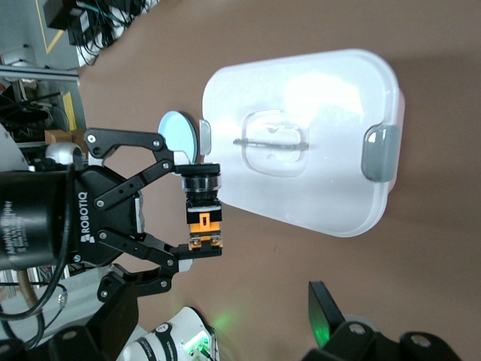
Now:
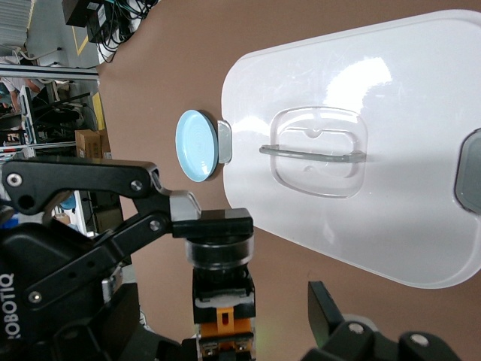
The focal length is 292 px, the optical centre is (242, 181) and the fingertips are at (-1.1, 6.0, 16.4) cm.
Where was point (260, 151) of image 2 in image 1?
[233, 143]
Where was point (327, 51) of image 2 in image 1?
[281, 70]
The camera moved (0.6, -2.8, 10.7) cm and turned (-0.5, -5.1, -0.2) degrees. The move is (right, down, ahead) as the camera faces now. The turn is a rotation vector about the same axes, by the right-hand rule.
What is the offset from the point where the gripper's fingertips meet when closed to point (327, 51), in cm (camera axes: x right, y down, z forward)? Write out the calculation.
In image 1: (281, 70)
Lens distortion: small
Corrected for the turn = (281, 70) rotated by (0.5, 5.1, 0.2) degrees = (308, 65)
Parallax in x = 308 − 327 = -19 px
Pixels from centre = 308 − 242 = 66 px
Depth = (focal length × move right − pixels from centre × move ahead) / parallax = (292 × 0.6 − 66 × 10.7) / (-19) = (175.2 − 706.2) / (-19) = -531 / (-19) = 27.9 cm
Right of the camera ≈ 8.2 cm
Down from the camera ≈ -12.6 cm
From the fingertips = (right, down, depth) − fingertips = (8.2, -12.6, 27.9) − (-1.1, 6.0, 16.4) = (9.3, -18.6, 11.5) cm
Between the fingers? no
